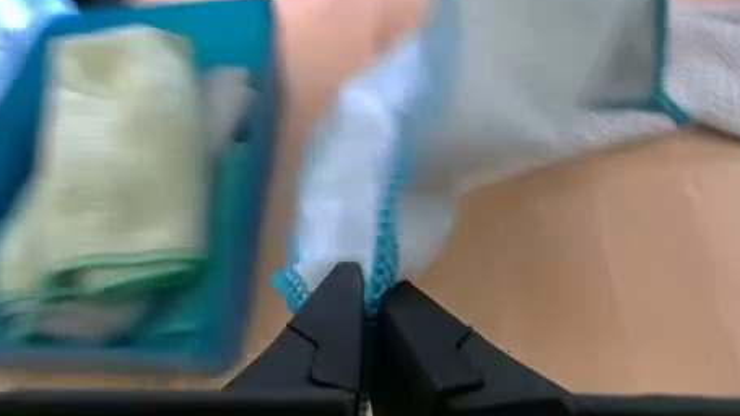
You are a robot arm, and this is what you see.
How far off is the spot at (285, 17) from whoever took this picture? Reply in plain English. The estimated depth of the spot at (285, 17) from the camera is 45.1 cm.
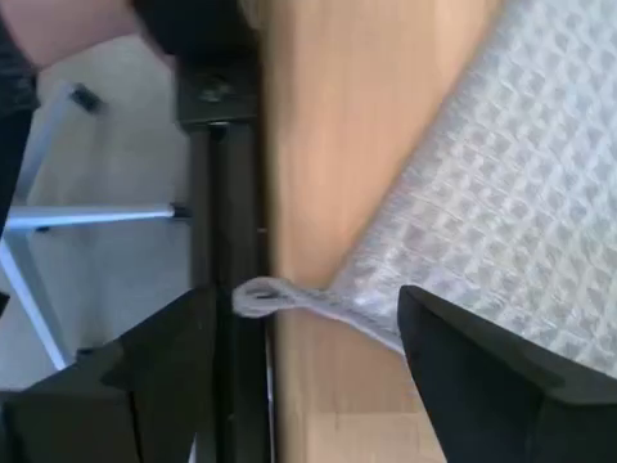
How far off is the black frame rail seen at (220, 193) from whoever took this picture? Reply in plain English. The estimated depth of the black frame rail seen at (220, 193) from the camera is 11.8 cm.
